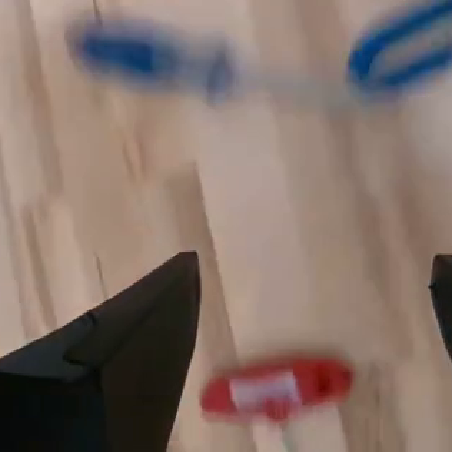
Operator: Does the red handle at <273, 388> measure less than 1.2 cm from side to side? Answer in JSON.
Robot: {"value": false}
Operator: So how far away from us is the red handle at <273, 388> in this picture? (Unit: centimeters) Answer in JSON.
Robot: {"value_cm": 21.2}
